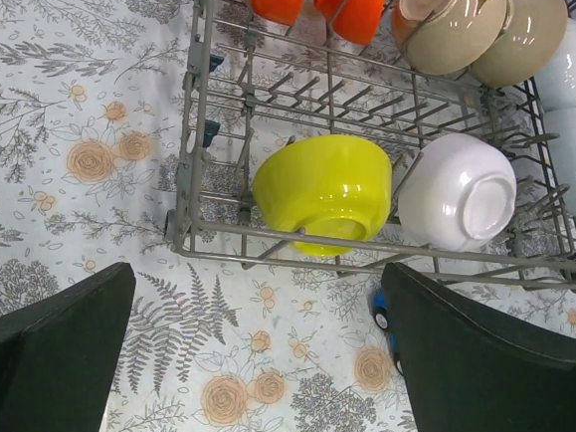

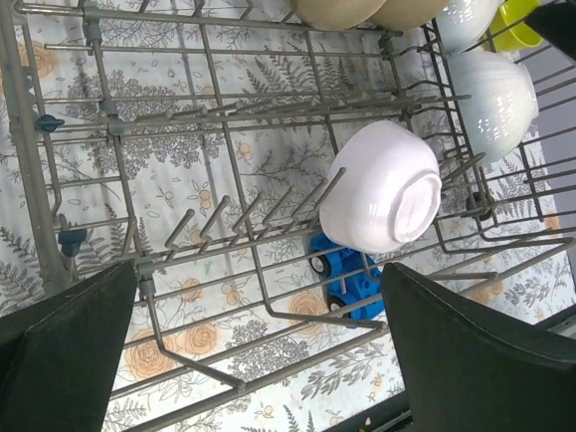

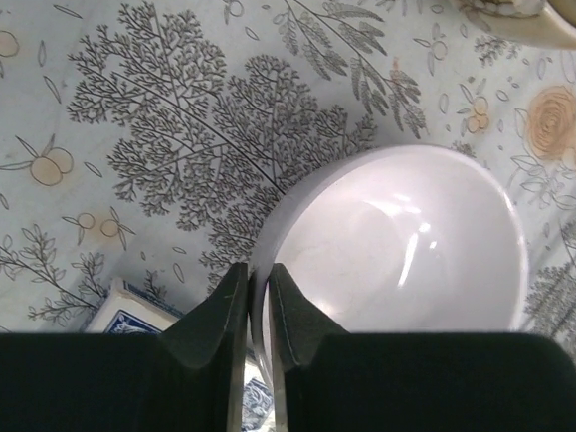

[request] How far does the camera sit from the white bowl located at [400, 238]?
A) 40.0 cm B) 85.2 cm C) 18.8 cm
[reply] C)
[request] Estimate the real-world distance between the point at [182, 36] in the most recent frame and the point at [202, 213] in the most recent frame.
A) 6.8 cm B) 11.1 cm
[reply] A)
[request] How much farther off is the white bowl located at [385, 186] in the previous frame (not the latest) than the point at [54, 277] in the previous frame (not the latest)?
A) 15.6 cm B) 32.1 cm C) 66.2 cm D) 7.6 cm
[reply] A)
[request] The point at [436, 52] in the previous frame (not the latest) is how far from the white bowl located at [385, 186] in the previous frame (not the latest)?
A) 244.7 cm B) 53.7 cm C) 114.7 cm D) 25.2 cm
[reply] D)
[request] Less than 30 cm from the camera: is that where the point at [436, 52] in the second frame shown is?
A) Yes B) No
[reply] B)
